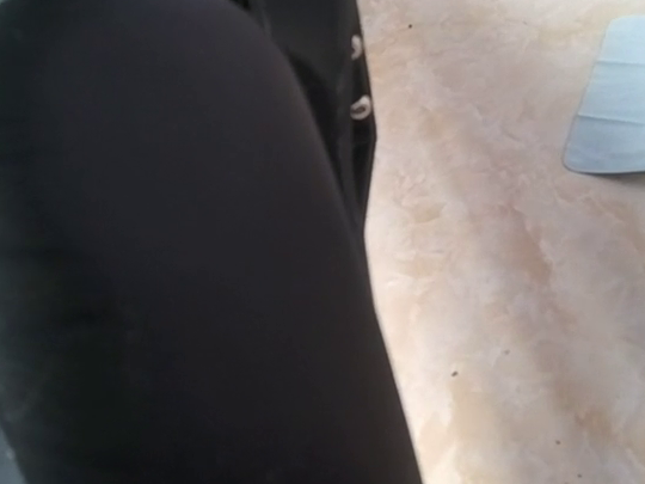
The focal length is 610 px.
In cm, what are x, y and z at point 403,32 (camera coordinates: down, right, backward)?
(-16.2, 6.2, -45.6)

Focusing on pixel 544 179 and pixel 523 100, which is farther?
pixel 523 100

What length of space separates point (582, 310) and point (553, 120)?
127mm

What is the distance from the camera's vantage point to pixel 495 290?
29.5 centimetres

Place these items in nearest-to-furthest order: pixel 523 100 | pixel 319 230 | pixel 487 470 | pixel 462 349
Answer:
1. pixel 319 230
2. pixel 487 470
3. pixel 462 349
4. pixel 523 100

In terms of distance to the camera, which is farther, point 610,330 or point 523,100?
point 523,100

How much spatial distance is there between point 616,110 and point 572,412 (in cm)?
17.9

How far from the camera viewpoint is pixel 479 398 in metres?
0.27

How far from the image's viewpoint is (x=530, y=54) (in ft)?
1.25

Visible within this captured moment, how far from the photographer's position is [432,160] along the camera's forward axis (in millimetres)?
364

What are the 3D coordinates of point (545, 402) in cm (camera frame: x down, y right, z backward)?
(7.0, 9.7, -25.2)

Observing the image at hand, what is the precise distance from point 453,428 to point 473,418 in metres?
0.01

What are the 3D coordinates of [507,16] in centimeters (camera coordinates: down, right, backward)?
(-16.3, 13.3, -41.5)

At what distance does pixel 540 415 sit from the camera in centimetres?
24.9

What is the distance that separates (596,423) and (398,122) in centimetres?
23.3

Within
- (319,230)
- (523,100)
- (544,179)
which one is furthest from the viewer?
(523,100)

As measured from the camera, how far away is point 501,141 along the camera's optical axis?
349mm

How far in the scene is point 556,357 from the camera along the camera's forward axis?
0.857 feet

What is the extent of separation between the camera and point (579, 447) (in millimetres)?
234

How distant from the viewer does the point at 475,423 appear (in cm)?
26.1

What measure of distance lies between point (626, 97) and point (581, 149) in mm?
47

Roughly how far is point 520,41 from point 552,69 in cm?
4.1

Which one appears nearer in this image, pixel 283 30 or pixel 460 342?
pixel 283 30
